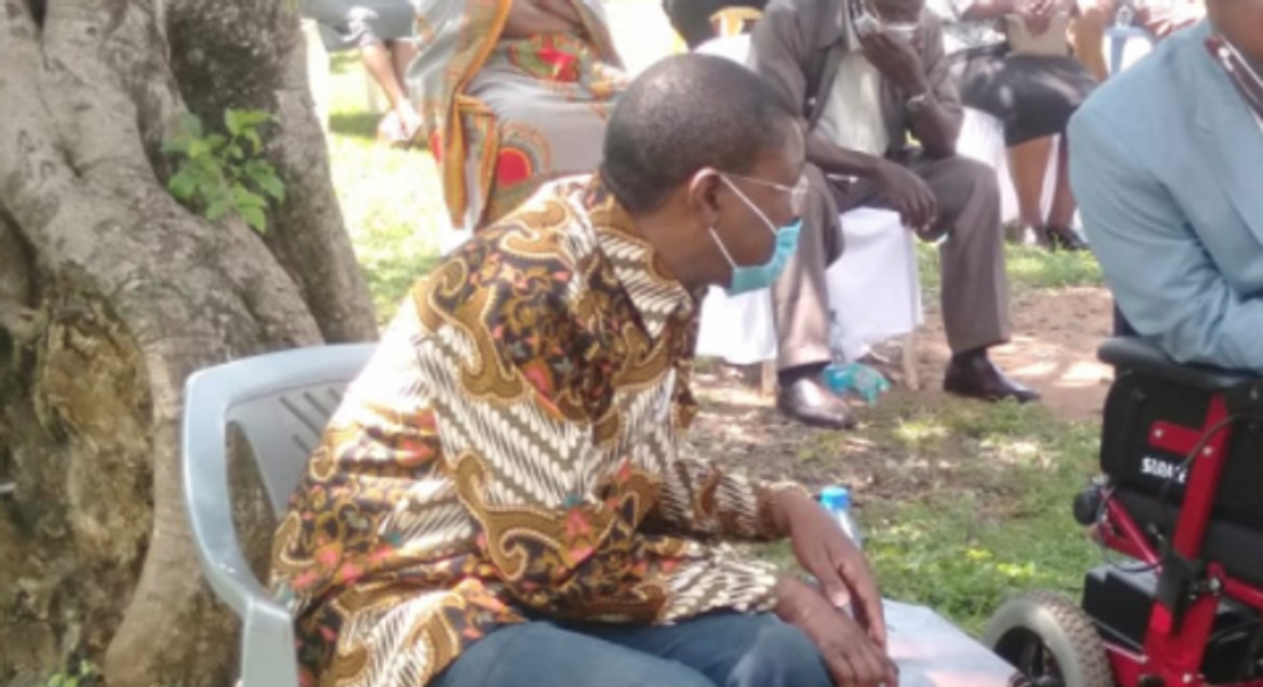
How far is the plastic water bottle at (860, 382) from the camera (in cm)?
671.9
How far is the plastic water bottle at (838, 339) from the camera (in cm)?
681.6
